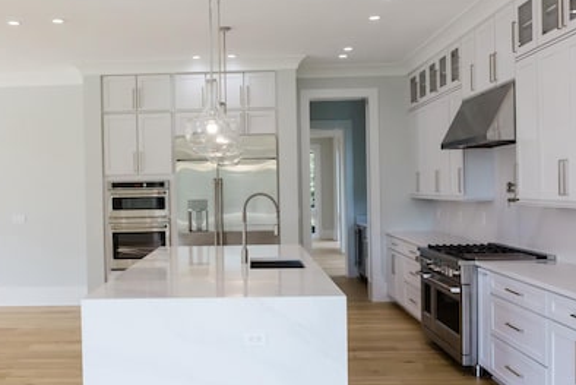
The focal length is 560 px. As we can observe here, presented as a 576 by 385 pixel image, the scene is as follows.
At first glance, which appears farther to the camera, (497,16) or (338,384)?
(497,16)

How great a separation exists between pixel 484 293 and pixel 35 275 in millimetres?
4918

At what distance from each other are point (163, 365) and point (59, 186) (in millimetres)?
4394

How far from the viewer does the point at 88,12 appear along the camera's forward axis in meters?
4.23

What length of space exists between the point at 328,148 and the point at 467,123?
357 inches

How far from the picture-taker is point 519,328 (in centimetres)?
346

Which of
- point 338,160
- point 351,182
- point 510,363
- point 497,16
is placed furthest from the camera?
point 338,160

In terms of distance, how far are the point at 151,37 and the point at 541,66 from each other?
3167mm

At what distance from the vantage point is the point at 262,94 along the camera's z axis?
6054 mm

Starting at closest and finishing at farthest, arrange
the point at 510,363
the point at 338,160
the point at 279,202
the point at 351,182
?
the point at 510,363 → the point at 279,202 → the point at 351,182 → the point at 338,160

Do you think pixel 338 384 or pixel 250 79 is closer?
pixel 338 384

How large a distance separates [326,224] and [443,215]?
303 inches

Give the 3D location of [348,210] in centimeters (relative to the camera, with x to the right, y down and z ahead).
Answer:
(87, 26, 841)

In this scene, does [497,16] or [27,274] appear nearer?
[497,16]

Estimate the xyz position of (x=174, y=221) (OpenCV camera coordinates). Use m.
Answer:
(-1.25, 0.32, 5.98)

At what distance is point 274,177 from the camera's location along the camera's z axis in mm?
6016

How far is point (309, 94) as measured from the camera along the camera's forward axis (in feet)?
21.9

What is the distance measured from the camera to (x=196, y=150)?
3.91 metres

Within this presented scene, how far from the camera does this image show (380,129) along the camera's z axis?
671 cm

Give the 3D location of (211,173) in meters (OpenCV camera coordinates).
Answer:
(-0.84, -0.21, 5.97)

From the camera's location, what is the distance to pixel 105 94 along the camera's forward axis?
5954 mm

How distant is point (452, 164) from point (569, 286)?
243cm

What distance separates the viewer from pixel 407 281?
18.9ft
